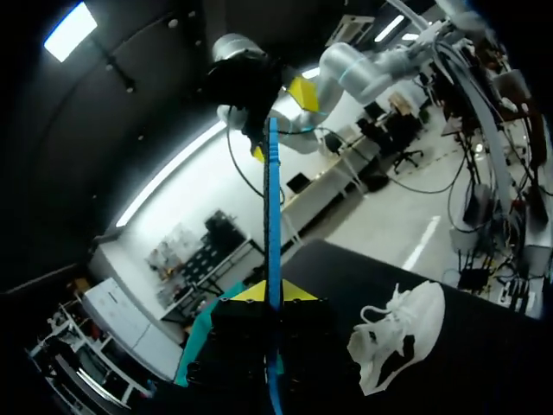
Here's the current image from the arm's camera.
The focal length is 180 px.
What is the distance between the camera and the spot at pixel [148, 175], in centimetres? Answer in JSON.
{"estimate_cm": 259.7}
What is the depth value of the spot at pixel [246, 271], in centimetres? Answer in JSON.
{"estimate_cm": 318.9}
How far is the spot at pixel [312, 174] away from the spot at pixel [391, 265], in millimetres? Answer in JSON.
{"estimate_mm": 3049}
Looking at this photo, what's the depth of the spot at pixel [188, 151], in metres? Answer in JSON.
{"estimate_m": 2.653}
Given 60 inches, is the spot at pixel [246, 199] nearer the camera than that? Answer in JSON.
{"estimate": false}
